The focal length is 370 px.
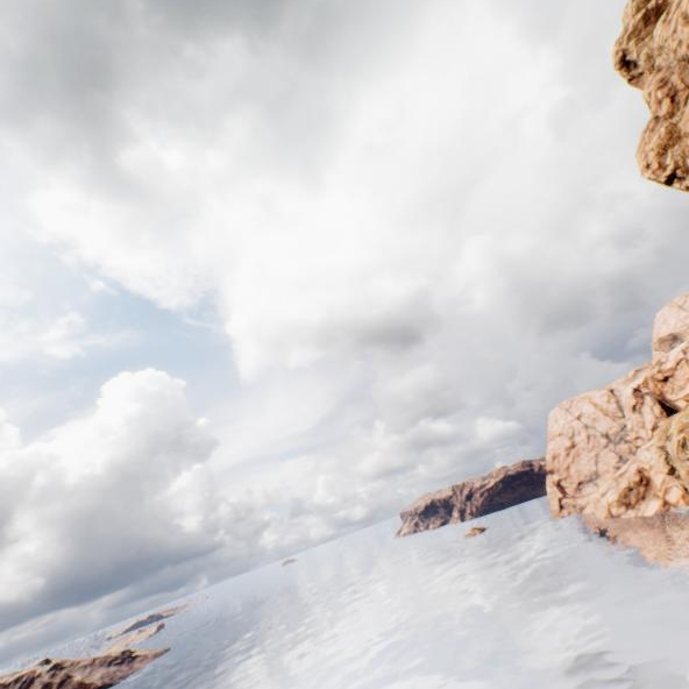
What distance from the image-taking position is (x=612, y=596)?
43.9m

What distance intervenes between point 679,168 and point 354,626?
8007cm

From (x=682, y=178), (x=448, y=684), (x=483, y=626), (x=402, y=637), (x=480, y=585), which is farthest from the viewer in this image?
(x=480, y=585)

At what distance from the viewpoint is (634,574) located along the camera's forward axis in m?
47.7

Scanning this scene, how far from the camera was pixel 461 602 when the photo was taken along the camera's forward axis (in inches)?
2391

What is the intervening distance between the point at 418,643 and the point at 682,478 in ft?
169

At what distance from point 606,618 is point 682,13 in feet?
166

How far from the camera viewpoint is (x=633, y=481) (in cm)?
7734

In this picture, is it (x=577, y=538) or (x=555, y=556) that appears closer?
(x=555, y=556)

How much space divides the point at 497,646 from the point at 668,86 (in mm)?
51967

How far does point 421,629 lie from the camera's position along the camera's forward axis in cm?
5512

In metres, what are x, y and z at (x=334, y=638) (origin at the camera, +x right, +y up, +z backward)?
(-1.88, -52.54, -65.54)

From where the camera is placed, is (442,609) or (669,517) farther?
(669,517)

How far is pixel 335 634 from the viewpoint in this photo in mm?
67466

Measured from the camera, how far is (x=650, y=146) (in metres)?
20.8

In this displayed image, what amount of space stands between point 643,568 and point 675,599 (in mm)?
11676

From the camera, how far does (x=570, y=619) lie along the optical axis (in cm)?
4192

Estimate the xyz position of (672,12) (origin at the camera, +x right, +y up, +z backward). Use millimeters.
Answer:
(16490, 16755, -19571)

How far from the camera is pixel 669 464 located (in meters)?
64.8

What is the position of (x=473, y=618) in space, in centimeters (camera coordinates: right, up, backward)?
(1800, -3859, -5218)

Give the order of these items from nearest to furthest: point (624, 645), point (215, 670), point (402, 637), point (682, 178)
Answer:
point (682, 178)
point (624, 645)
point (402, 637)
point (215, 670)

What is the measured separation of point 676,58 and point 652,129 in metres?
3.10

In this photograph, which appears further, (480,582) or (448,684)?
(480,582)
